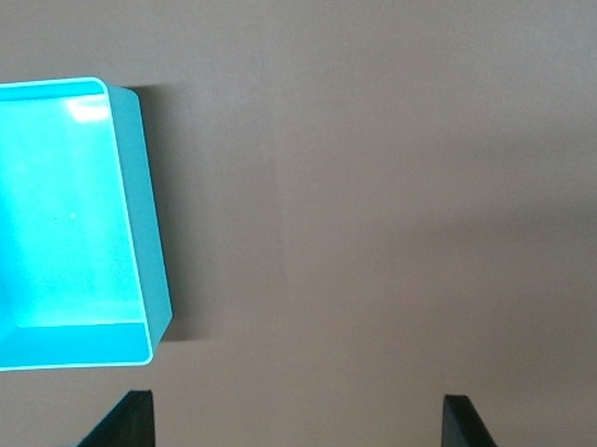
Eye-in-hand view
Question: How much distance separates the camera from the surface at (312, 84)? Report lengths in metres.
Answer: 0.587

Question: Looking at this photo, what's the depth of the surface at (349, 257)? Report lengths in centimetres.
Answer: 63.2

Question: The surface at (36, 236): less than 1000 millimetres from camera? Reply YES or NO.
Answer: YES

